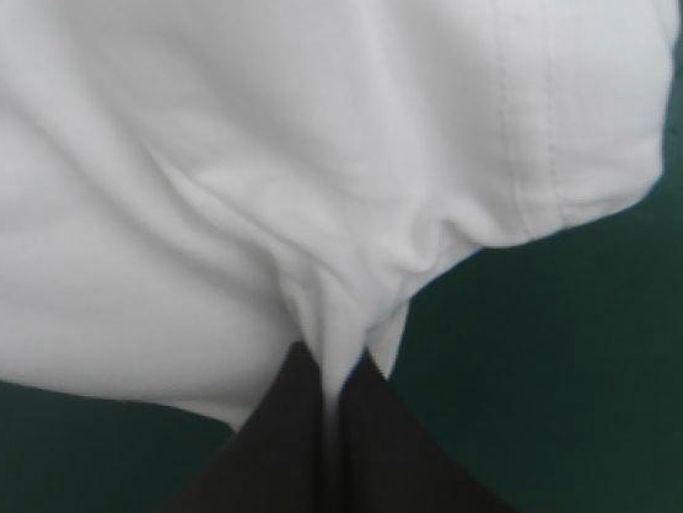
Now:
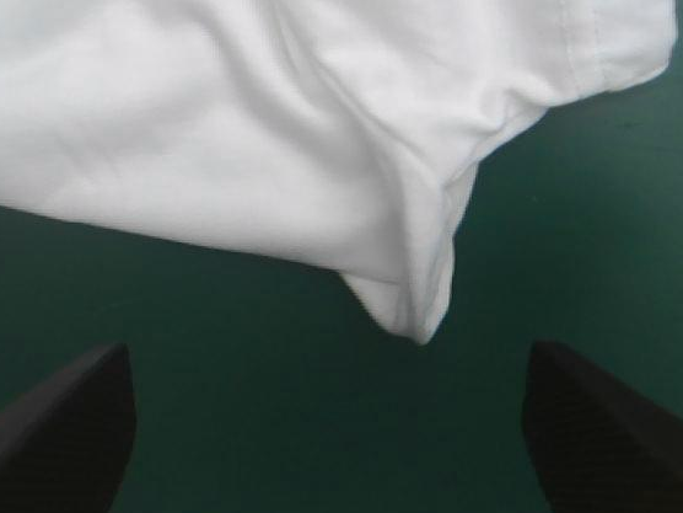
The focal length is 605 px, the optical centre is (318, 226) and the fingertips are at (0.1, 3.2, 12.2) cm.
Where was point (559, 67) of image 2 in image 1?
[503, 204]
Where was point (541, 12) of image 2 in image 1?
[482, 138]
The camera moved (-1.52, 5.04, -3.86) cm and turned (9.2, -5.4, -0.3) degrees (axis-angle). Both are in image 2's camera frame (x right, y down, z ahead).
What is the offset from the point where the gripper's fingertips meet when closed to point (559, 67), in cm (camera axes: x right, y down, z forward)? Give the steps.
Same point in image 1: (503, 204)
Lens distortion: small
With the camera's turn undone = (503, 204) rotated by (-9.2, 5.4, 0.3) degrees = (569, 304)
Parallax in y = 304 - 67 = 237 px
Pixels from centre = 304 - 226 = 78 px
Depth = (focal length * move down - pixels from centre * move ahead) / parallax = (605 * 5.04 - 78 * (-3.86)) / 237 = (3049.2 - (-301.08)) / 237 = 3350.28 / 237 = 14.1 cm
Right of the camera = (x - centre x) * depth / focal length = (559 - 318) * 14.1 / 605 = 5.6 cm
Down from the camera = (y - centre y) * depth / focal length = (67 - 226) * 14.1 / 605 = -3.7 cm
From the fingertips = (right, down, depth) - fingertips = (5.6, -3.7, 14.1) - (0.1, 3.2, 12.2) = (5.5, -6.9, 1.9) cm
Is that point where the fingertips would close? no
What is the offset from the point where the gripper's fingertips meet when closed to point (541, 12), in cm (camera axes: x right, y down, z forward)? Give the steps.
Same point in image 1: (482, 138)
Lens distortion: small
With the camera's turn undone = (482, 138) rotated by (-9.2, 5.4, 0.3) degrees = (543, 236)
Parallax in y = 236 - 12 = 224 px
Pixels from centre = 236 - 226 = 10 px
Depth = (focal length * move down - pixels from centre * move ahead) / parallax = (605 * 5.04 - 10 * (-3.86)) / 224 = (3049.2 - (-38.6)) / 224 = 3087.8 / 224 = 13.8 cm
Right of the camera = (x - centre x) * depth / focal length = (541 - 318) * 13.8 / 605 = 5.1 cm
Down from the camera = (y - centre y) * depth / focal length = (12 - 226) * 13.8 / 605 = -4.9 cm
From the fingertips = (right, down, depth) - fingertips = (5.1, -4.9, 13.8) - (0.1, 3.2, 12.2) = (5.0, -8.1, 1.6) cm
Is that point where the fingertips would close? no
